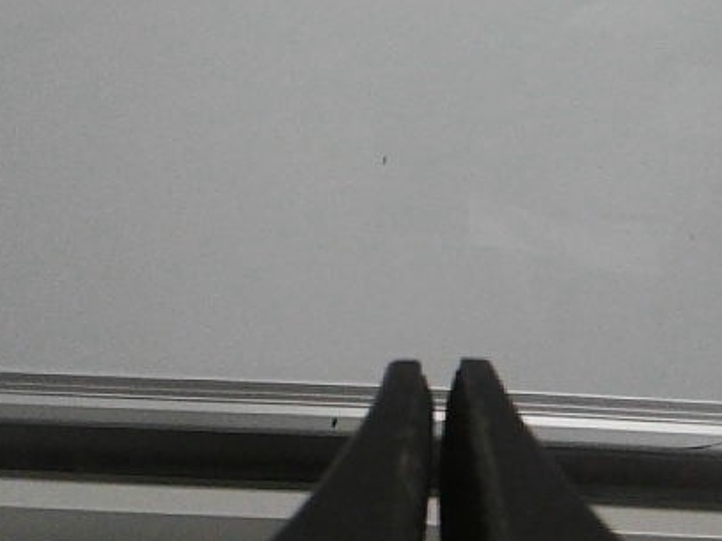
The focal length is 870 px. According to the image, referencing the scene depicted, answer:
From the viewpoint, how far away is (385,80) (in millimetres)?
267

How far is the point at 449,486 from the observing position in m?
0.102

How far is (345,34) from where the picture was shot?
261 mm

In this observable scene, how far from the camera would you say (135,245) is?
0.986ft

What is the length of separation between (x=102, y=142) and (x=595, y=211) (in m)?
0.160

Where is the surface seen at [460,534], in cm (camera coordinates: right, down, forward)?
(1.0, 2.7, 9.3)

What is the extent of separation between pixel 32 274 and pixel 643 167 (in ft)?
0.673

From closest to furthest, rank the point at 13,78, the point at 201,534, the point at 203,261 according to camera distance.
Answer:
the point at 13,78 < the point at 203,261 < the point at 201,534

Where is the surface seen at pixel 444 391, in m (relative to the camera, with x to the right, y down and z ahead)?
(0.010, 0.014, 0.102)

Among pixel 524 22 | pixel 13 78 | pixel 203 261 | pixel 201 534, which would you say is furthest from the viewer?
pixel 201 534

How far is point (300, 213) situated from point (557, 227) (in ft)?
0.279

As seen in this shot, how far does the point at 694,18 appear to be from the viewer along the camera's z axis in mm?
248

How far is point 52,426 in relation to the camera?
34.2 centimetres

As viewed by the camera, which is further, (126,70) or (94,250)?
(94,250)

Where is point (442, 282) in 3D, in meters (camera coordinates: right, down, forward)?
(0.028, 0.004, 0.298)

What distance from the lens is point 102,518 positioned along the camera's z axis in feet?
1.165

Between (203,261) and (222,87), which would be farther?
(203,261)

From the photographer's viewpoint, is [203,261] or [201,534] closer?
[203,261]

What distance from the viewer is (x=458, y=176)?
0.279m

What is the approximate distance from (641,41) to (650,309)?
93mm

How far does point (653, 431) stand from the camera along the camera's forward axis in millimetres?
316

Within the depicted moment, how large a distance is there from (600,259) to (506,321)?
0.129 feet

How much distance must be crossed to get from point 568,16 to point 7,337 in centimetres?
21.8
